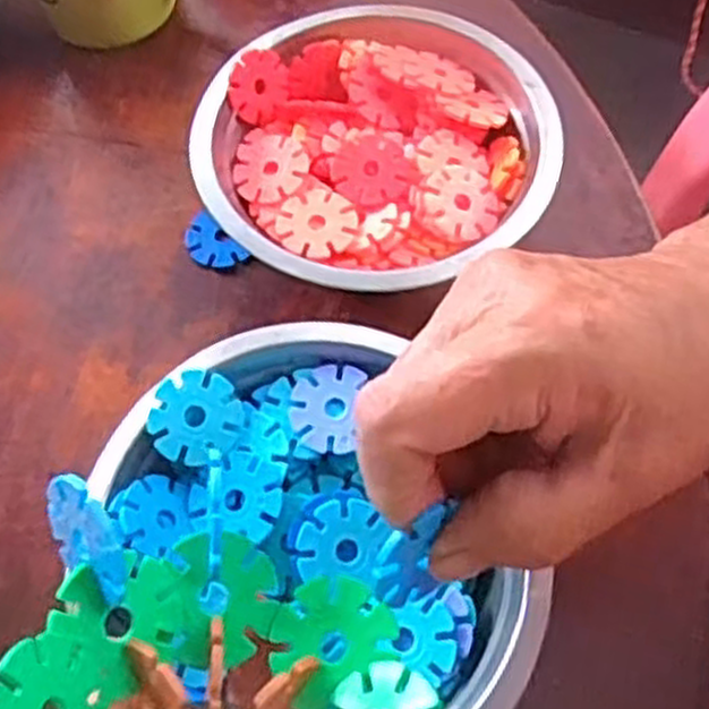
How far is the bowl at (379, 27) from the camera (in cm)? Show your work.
Endpoints: (188, 149), (564, 149)
Actual span ~ 16.0 cm
Apparent span = 564 - 188 = 376 px
Focal length ~ 890 px
Depth = focal length * actual span / apparent span = 890 * 16.0 / 376 = 37.9 cm
